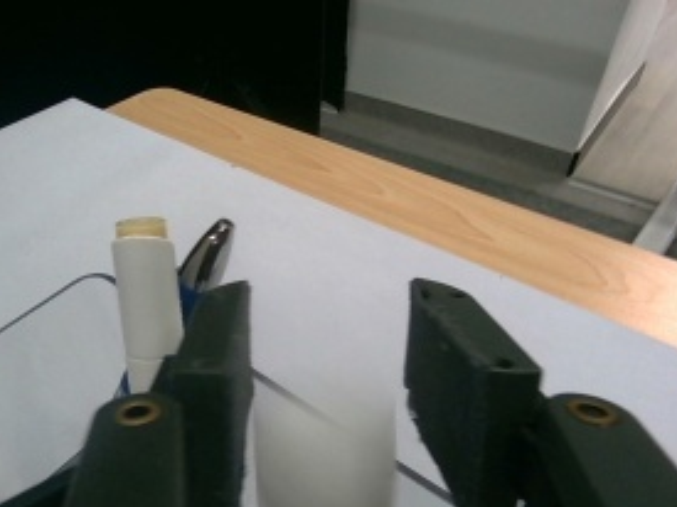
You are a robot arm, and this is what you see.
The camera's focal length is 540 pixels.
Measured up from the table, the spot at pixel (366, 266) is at 0 inches.
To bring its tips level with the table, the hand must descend 5 inches.
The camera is 8 inches above the table.
